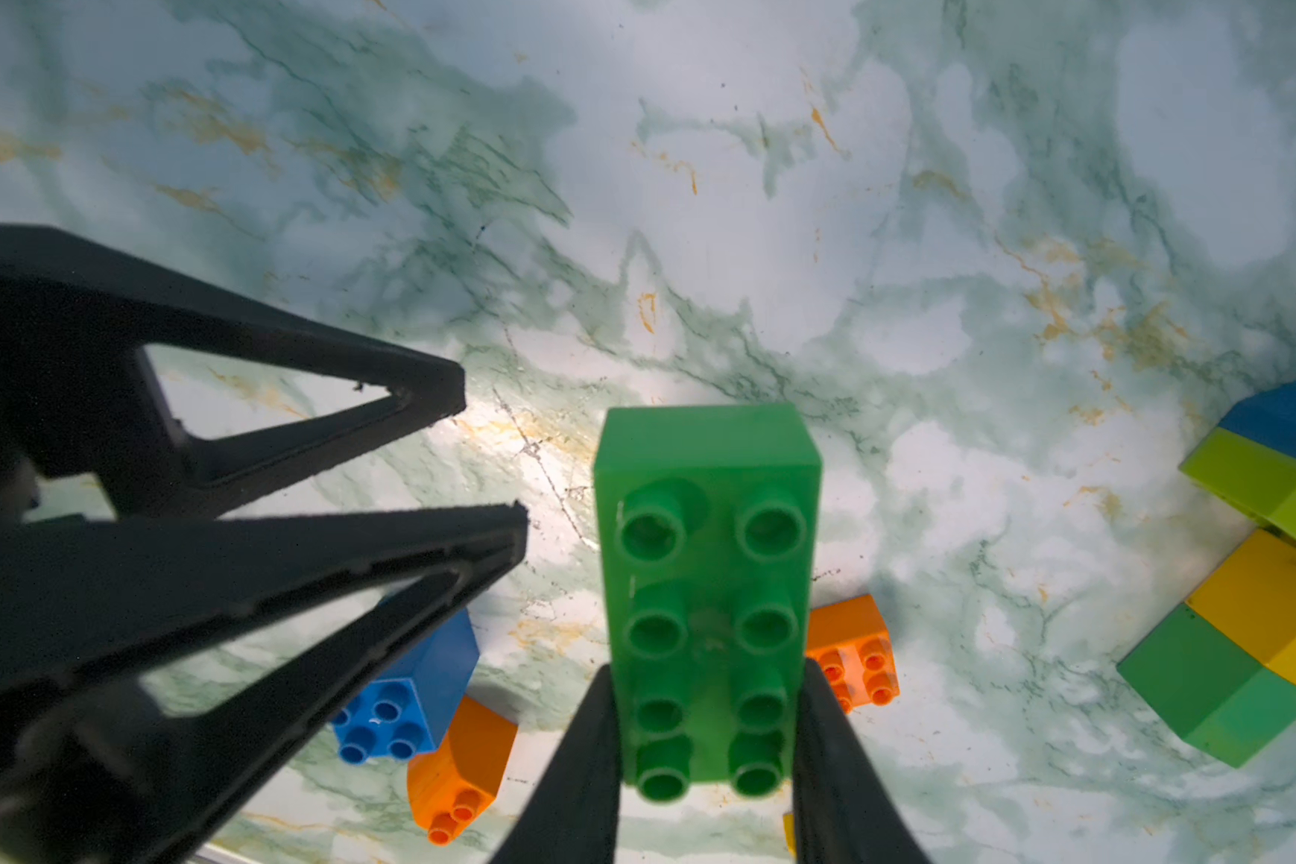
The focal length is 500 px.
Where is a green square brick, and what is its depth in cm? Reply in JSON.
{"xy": [1221, 701], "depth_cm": 18.2}
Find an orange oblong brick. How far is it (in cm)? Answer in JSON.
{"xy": [451, 781], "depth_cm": 19.0}
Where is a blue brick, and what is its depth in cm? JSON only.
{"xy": [397, 719], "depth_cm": 16.2}
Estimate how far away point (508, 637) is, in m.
0.203
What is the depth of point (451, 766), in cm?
19.2
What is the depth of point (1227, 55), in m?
0.142
